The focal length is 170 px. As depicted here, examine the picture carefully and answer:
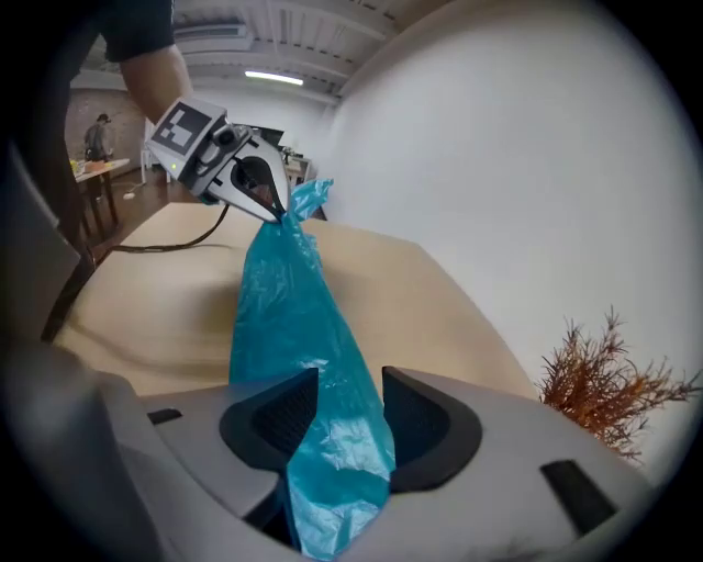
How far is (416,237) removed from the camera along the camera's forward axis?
848 mm

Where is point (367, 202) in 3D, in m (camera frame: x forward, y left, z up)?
(1.375, -0.123, 0.707)

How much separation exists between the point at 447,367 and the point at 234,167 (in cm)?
44.8

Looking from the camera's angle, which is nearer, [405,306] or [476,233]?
[405,306]

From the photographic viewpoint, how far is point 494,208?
47.5 cm

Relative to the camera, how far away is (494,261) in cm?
48.2

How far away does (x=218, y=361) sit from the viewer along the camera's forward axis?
15.1cm

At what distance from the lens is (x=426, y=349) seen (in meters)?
0.285

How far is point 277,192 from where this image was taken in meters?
0.169

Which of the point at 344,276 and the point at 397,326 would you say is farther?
the point at 344,276

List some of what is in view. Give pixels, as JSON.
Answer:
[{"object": "bag", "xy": [291, 330]}]

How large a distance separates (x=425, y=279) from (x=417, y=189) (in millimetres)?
635

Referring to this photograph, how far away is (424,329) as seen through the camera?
1.064 ft

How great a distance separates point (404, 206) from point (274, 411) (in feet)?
3.578

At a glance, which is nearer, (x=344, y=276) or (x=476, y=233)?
(x=344, y=276)

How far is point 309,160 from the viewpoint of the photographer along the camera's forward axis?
393.5 centimetres

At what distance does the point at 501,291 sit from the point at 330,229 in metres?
0.626

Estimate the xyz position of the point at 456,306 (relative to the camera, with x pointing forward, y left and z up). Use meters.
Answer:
(0.452, -0.312, -0.074)
